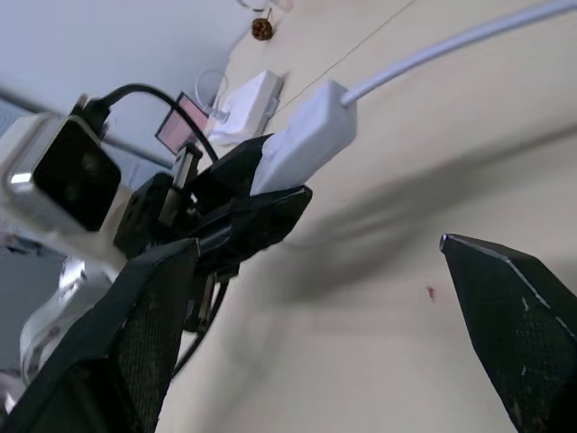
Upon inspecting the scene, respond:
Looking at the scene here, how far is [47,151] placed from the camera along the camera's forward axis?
0.15 meters

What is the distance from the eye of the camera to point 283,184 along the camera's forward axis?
149mm

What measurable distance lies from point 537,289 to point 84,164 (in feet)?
0.58

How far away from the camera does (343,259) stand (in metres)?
0.23

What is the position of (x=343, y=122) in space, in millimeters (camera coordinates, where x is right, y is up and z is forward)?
(21, 33, 126)

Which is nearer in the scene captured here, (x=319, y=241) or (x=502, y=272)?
(x=502, y=272)

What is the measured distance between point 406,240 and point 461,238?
0.324ft

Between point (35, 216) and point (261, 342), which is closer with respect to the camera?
point (35, 216)

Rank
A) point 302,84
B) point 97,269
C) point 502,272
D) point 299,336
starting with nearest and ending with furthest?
point 502,272 → point 97,269 → point 299,336 → point 302,84

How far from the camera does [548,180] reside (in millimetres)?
140

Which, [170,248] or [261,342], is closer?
[170,248]

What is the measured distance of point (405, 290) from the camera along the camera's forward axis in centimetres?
17.9

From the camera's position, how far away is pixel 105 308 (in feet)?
0.21

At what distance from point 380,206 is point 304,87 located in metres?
0.24

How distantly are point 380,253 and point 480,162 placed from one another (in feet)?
0.23

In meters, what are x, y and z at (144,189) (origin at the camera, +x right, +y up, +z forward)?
(-0.076, 0.014, 0.193)

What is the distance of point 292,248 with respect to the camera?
0.939 feet

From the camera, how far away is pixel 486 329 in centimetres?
8.0

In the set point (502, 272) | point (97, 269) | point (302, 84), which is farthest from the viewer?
point (302, 84)

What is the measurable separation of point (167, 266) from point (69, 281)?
183mm

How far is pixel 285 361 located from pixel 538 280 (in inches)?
7.94

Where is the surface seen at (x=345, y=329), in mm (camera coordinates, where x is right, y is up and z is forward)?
(36, -66, 205)

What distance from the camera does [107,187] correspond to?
18.0cm
